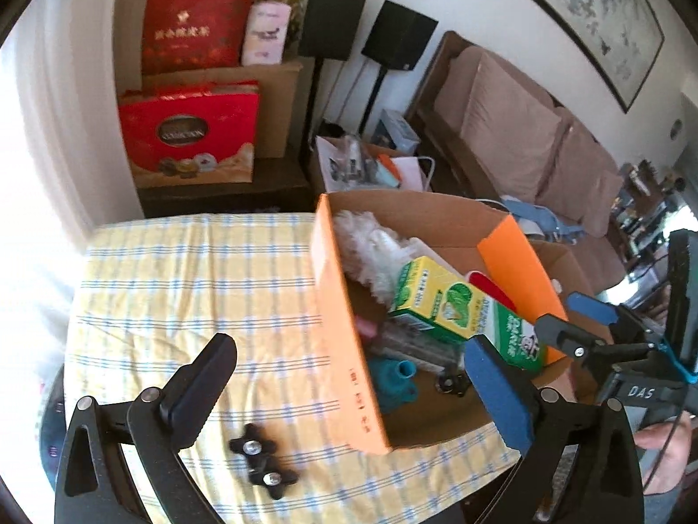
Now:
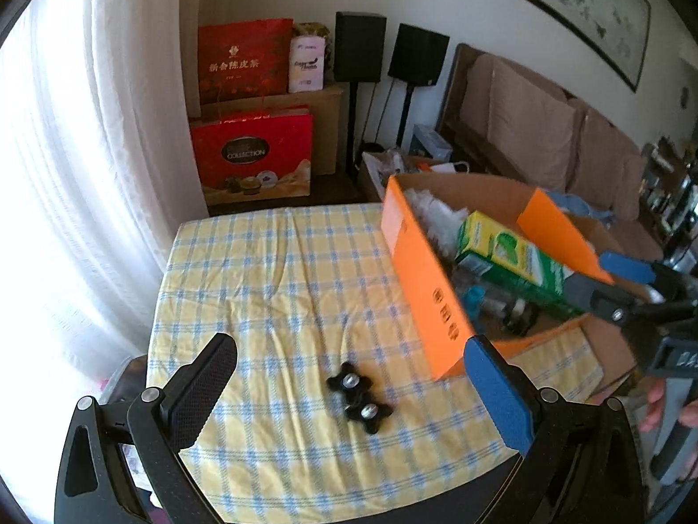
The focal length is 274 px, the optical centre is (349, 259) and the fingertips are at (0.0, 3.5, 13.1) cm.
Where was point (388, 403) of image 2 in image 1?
[295, 468]
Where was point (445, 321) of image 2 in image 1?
[359, 408]
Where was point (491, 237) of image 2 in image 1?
[438, 293]
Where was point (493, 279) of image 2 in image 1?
[435, 336]
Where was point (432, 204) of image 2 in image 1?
[373, 234]
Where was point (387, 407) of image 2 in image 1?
[293, 473]
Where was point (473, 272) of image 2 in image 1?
[411, 326]
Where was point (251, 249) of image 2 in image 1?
[158, 269]
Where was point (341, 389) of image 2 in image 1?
[243, 453]
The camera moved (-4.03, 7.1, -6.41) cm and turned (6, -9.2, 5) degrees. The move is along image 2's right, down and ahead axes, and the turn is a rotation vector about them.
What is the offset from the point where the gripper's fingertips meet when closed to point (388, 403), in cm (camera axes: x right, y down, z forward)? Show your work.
In image 1: (295, 468)
Lens distortion: too large to triangulate
Estimated depth ≈ 24.0 cm
Right of the camera ≈ 3.9 cm
Down from the camera ≈ 14.1 cm
Offset = (right, down, depth) - fingertips = (3.9, 14.1, 24.0) - (0.0, 3.5, 13.1) = (3.9, 10.6, 10.9) cm
Between the fingers? no
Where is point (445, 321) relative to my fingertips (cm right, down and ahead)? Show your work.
In image 1: (359, 408)
Lens distortion: too large to triangulate
Estimated depth ≈ 23.1 cm
Right of the camera ≈ 8.6 cm
Down from the camera ≈ 5.6 cm
Offset = (right, down, depth) - fingertips = (8.6, 5.6, 23.1) - (0.0, 3.5, 13.1) = (8.6, 2.1, 10.0) cm
Between the fingers? no
